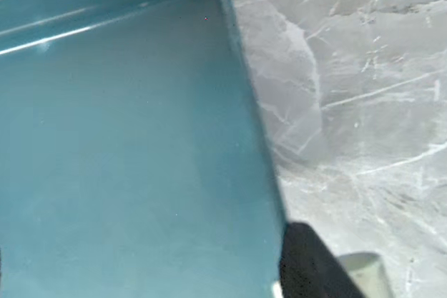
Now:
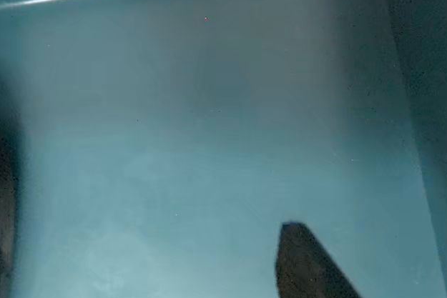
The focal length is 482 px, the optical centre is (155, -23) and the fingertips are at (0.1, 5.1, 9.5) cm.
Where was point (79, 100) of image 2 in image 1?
out of view
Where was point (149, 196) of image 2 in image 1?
[40, 238]
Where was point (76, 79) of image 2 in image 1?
out of view
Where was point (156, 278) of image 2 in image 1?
out of view
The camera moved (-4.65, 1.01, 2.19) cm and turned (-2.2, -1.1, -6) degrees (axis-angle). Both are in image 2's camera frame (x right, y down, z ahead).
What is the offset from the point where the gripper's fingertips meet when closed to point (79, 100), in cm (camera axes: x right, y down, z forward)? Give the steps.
In image 1: out of view, so can't triangulate
Depth by eye ≈ 16.5 cm
Right of the camera ≈ -2.6 cm
Down from the camera ≈ 3.9 cm
Offset = (right, down, depth) - fingertips = (-2.6, 3.9, 16.5) - (0.1, 5.1, 9.5) = (-2.7, -1.2, 7.0) cm
Between the fingers? no
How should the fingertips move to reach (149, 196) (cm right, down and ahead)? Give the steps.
In image 1: (40, 238)
Lens distortion: small
Corrected for the turn = (40, 238) rotated by (2.2, 1.1, 6) degrees = (27, 201)
Shift in x = 27 - 149 = -122 px
Pixels from centre = 27 - 155 = -128 px
Depth = (focal length × move right - pixels from centre × move ahead) / shift = (482 × (-4.65) - (-128) × 2.19) / (-122) = (-2241.3 - (-280.32)) / (-122) = -1960.98 / (-122) = 16.1 cm
Right of the camera ≈ -0.2 cm
Down from the camera ≈ 6.8 cm
Offset = (right, down, depth) - fingertips = (-0.2, 6.8, 16.1) - (0.1, 5.1, 9.5) = (-0.3, 1.7, 6.6) cm
Between the fingers? no
